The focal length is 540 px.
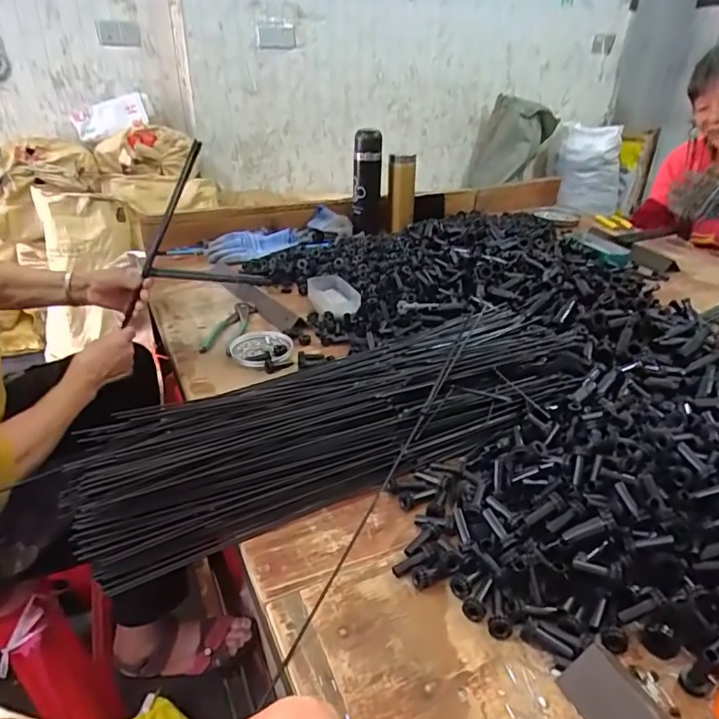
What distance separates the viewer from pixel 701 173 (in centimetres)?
107.8

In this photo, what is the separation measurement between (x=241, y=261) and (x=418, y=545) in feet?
2.512

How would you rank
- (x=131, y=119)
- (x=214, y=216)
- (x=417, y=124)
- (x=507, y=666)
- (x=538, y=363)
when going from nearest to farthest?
1. (x=507, y=666)
2. (x=538, y=363)
3. (x=214, y=216)
4. (x=131, y=119)
5. (x=417, y=124)

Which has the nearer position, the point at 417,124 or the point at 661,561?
the point at 661,561

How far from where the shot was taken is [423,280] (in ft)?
3.022

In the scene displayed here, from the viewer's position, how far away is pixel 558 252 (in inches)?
41.85

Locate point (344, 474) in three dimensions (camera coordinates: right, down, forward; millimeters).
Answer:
(-15, 116, 543)

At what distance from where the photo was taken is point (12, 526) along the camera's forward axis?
701 millimetres

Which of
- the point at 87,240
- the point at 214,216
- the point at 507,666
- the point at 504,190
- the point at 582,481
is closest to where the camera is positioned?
the point at 507,666

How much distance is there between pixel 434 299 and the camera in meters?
0.888

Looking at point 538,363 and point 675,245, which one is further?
point 675,245

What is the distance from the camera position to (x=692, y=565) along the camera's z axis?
1.453 feet

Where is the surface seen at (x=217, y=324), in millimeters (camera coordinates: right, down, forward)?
(-224, -56, 851)

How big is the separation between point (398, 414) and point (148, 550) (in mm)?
272

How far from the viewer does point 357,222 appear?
123.8cm

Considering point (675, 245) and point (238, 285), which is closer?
point (238, 285)

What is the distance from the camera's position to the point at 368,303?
87.1cm

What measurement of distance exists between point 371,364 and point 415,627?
0.329 metres

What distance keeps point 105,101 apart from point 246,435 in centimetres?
224.7

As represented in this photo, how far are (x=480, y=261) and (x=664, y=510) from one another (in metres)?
0.614

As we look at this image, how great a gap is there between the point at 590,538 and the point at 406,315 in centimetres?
46.8

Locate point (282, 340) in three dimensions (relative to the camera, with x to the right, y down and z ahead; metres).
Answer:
(-0.115, -0.028, 0.806)

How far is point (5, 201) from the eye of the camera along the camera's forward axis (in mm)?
1880
